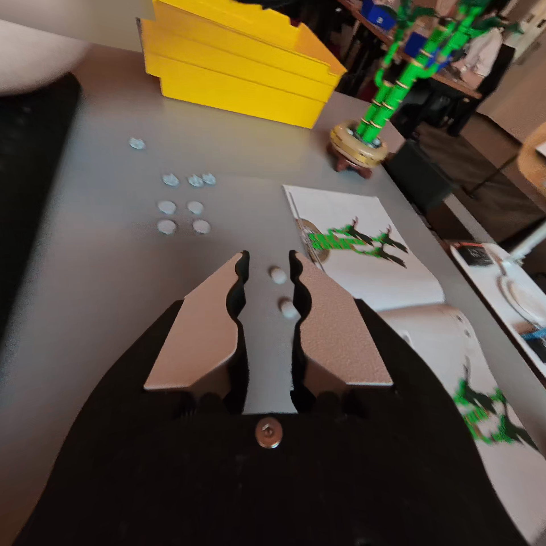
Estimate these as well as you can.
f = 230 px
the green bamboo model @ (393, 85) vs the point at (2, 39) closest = point at (2, 39)
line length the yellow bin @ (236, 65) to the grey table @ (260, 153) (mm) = 124
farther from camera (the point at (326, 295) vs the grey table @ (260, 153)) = grey table @ (260, 153)
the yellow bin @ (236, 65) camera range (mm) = 331
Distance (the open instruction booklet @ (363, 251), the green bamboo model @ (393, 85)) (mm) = 240
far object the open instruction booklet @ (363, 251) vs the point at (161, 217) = open instruction booklet @ (363, 251)
